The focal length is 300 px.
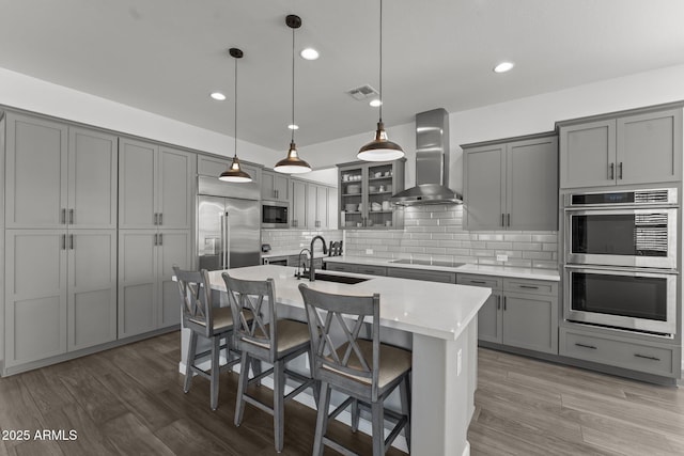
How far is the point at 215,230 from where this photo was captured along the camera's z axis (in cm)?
444

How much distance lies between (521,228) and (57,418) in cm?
459

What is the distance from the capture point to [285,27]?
2391 mm

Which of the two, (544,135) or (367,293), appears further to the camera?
(544,135)

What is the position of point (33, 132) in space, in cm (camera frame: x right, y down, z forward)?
(-301, -93, 296)

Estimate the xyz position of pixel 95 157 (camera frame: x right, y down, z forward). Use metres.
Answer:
(-2.75, -0.79, 3.37)

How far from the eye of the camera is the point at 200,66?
9.72 ft

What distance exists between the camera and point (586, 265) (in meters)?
2.95

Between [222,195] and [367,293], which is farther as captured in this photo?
[222,195]

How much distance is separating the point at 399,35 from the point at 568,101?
2.34 meters

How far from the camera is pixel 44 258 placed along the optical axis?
302 centimetres

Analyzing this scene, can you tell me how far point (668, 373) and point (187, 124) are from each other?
6.24 metres

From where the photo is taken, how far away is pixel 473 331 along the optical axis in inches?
83.9

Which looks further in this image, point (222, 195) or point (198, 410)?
point (222, 195)

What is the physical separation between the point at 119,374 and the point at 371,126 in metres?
4.35

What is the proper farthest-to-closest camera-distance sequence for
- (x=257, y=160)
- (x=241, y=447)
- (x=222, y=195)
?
(x=257, y=160)
(x=222, y=195)
(x=241, y=447)

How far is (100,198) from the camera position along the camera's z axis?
3.41 m

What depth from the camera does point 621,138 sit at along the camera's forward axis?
280 cm

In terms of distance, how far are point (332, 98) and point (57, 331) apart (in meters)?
3.92

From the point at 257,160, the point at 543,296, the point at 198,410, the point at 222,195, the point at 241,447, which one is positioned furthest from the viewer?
the point at 257,160

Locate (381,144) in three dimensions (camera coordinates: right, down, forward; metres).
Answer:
(0.27, -0.57, 2.06)

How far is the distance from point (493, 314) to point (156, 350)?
12.7 ft

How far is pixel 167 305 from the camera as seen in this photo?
4008 mm
